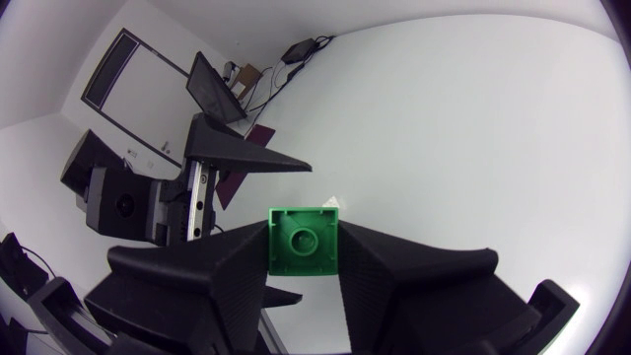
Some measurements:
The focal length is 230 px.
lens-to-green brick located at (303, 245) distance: 4.0 inches.
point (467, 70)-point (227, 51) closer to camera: Point (467, 70).
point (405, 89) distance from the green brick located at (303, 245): 17.5 inches.
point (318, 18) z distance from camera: 33.5 inches.
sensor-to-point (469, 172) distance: 10.1 inches.
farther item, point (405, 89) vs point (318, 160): Point (318, 160).
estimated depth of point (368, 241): 2.7 inches.
